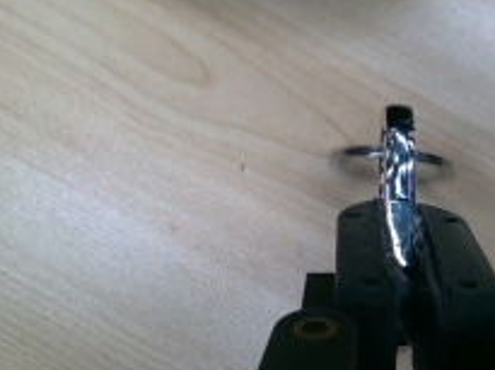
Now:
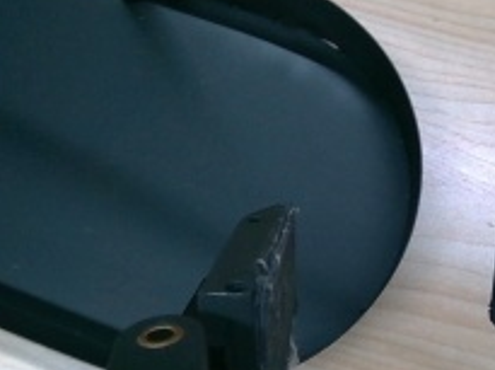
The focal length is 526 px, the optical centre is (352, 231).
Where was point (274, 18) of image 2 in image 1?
out of view
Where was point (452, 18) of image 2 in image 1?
out of view
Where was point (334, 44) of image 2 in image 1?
out of view
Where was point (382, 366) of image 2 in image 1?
out of view
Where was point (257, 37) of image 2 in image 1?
out of view
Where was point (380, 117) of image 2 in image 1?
out of view
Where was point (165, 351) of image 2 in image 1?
on the gripper
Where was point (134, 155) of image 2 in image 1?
out of view
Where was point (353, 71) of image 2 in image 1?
out of view
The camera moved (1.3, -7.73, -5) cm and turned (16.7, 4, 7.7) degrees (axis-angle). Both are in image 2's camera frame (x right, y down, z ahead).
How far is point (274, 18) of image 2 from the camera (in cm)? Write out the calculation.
Same point in image 1: out of view, so can't triangulate
Depth by eye ≈ 22.4 cm
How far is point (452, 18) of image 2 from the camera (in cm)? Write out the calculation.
Same point in image 1: out of view, so can't triangulate
Depth by eye ≈ 23.0 cm
